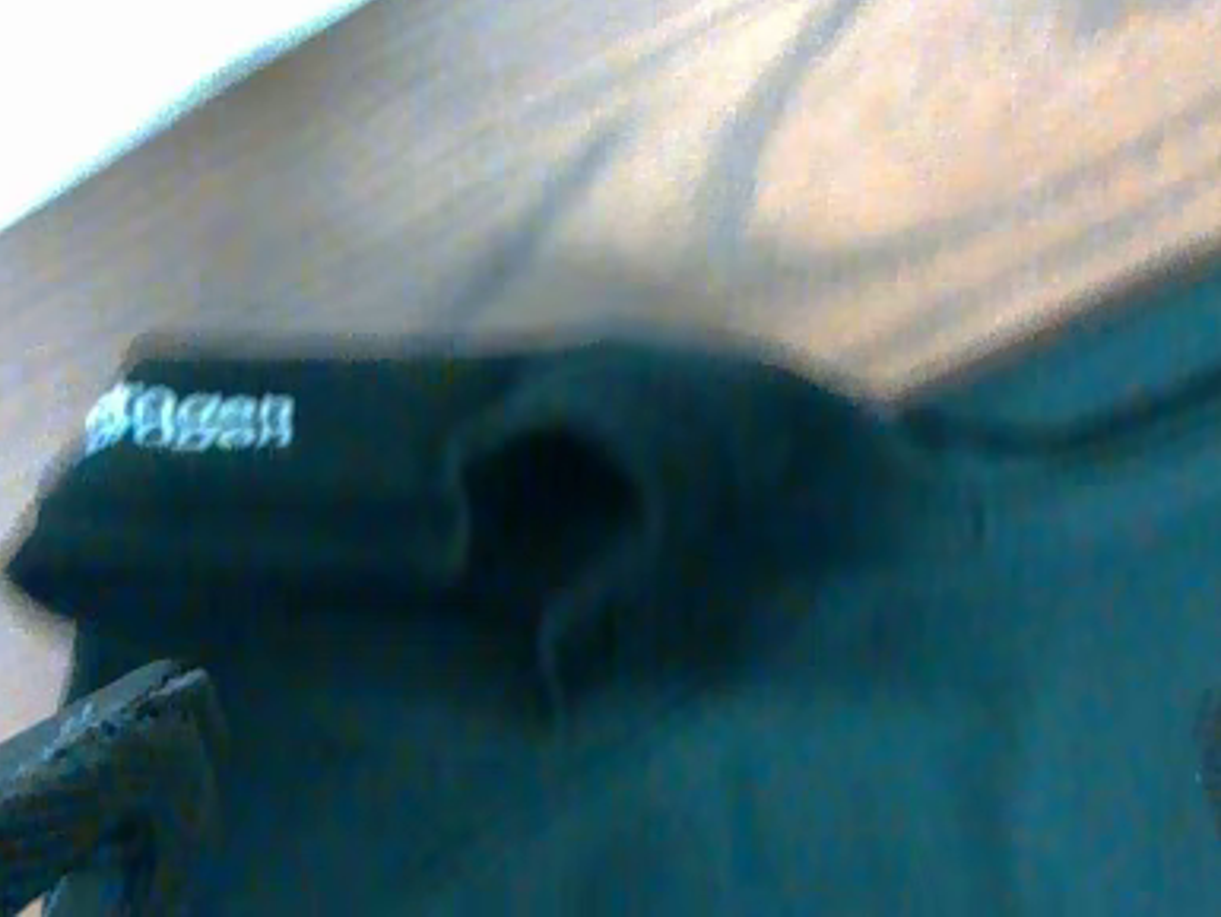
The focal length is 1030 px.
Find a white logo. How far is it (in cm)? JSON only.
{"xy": [188, 423], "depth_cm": 18.4}
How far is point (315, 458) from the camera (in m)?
0.181
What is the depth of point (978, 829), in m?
0.178
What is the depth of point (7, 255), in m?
0.219
